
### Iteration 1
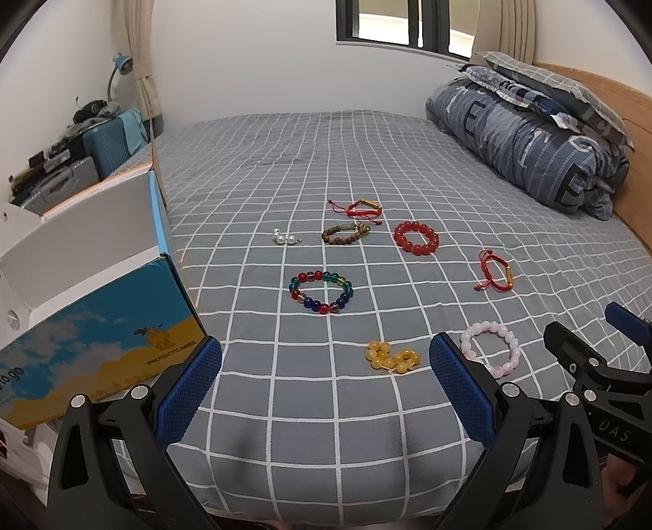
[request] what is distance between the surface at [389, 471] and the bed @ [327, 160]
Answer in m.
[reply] 0.707
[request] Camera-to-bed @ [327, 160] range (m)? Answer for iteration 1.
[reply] 0.686

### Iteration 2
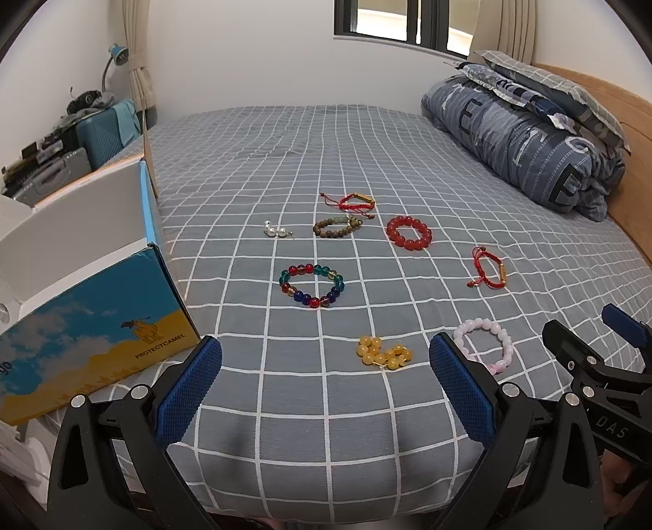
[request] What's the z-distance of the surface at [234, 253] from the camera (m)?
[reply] 0.306
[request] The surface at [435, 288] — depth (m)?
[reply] 0.275
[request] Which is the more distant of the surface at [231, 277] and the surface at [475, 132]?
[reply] surface at [475, 132]

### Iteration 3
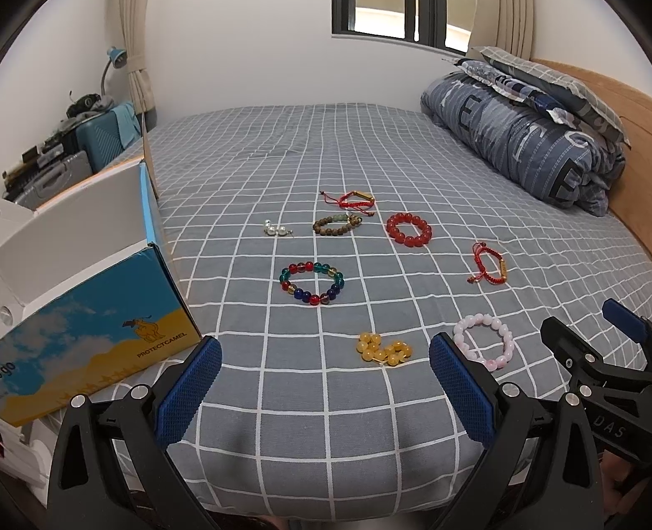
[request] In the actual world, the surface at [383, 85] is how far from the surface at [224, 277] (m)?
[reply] 1.232
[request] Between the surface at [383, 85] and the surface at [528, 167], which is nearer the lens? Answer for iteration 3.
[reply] surface at [528, 167]
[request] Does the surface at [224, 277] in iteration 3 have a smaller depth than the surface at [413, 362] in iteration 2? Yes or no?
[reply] No.
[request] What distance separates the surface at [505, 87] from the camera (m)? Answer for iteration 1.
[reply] 0.553
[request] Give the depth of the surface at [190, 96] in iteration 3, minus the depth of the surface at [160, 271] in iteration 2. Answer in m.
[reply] 0.831
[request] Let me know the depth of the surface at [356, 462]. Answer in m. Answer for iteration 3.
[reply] 0.137
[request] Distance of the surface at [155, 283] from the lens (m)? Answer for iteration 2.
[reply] 0.152
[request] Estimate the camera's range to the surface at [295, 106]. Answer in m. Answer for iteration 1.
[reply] 1.089
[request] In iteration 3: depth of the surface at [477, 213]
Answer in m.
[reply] 0.415
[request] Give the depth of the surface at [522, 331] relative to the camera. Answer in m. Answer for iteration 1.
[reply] 0.222
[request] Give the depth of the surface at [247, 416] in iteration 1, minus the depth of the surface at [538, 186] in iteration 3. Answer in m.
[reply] -0.342
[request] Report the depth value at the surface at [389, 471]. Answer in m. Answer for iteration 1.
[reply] 0.133
